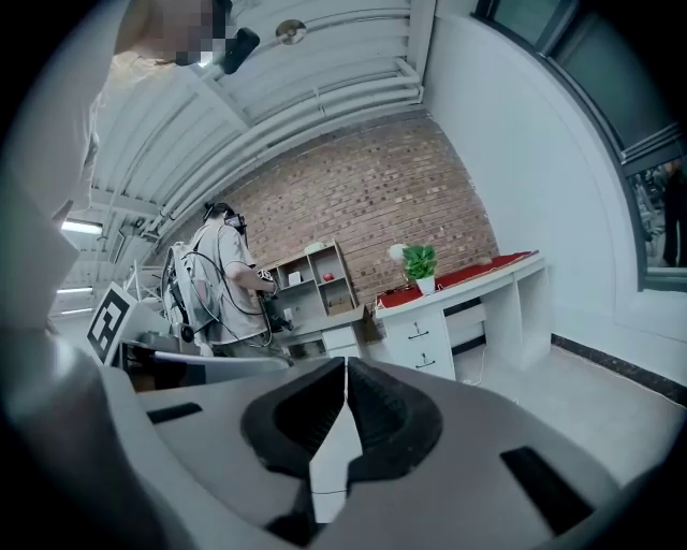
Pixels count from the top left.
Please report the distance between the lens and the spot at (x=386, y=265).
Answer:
1.37 m.
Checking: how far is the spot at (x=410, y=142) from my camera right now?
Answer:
1.31 m.
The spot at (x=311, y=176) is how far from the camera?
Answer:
1.47 m.
